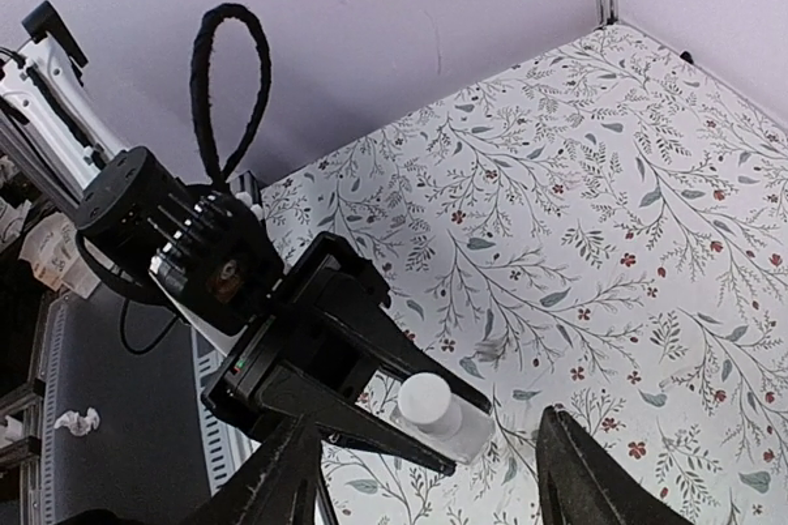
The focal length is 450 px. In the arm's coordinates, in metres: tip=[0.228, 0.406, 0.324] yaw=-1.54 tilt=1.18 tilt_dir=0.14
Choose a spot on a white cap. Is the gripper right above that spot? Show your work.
White cap: pixel (427, 404)
Where the gripper would land: (524, 502)
Error right in the picture ~ -0.006 m
Error up in the picture ~ 0.015 m
Picture right, in the arm's axes = (cos(yaw), sin(yaw)) = (cos(-1.54), sin(-1.54)) = (0.031, -1.000)
Picture up, in the arm's axes = (-sin(yaw), cos(yaw)) = (1.000, 0.031)
Move = error right * picture right + error up * picture up = -0.006 * (0.031, -1.000) + 0.015 * (1.000, 0.031) = (0.015, 0.006) m
Goal = tip + move = (0.228, 0.406) + (0.015, 0.006) = (0.243, 0.412) m
Distance to move = sqrt(0.015**2 + 0.006**2) = 0.016 m
Lined up (within 0.02 m)? 0.016 < 0.02, so yes
